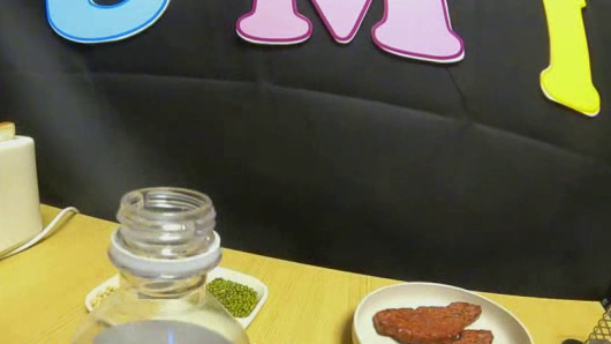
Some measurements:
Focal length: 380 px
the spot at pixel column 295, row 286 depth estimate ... 39.1 cm
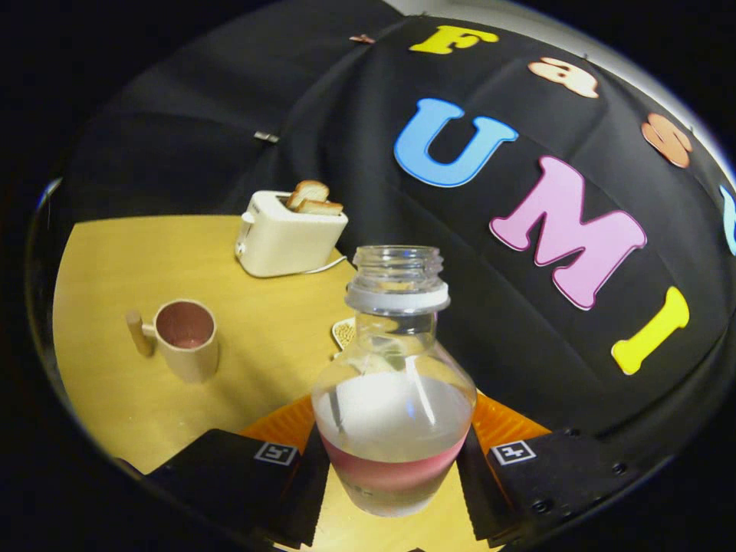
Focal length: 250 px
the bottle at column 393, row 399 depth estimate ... 7.6 cm
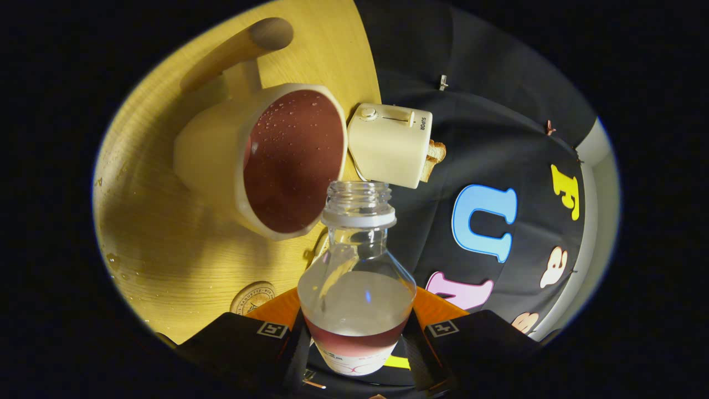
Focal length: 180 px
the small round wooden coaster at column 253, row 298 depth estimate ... 19.7 cm
